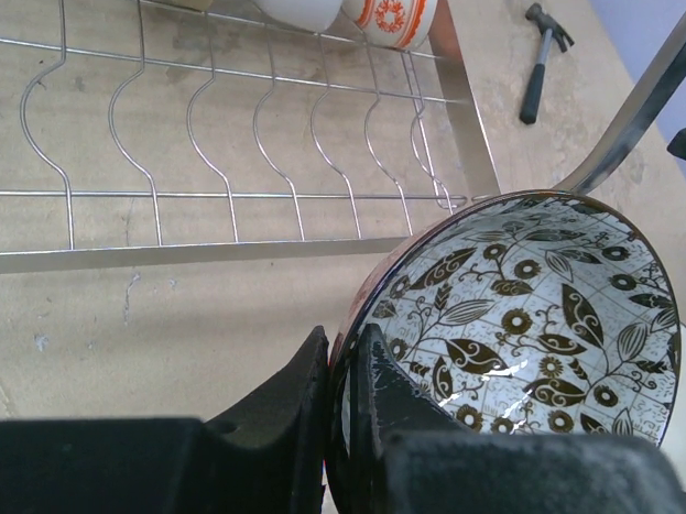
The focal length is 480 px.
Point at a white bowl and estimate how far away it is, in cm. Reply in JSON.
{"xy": [392, 10], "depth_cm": 30.5}
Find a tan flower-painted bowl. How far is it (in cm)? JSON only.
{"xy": [518, 302], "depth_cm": 17.2}
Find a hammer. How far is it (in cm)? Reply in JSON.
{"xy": [551, 30], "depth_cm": 53.8}
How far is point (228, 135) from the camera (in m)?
0.324
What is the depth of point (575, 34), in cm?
58.6
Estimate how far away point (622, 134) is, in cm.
24.8
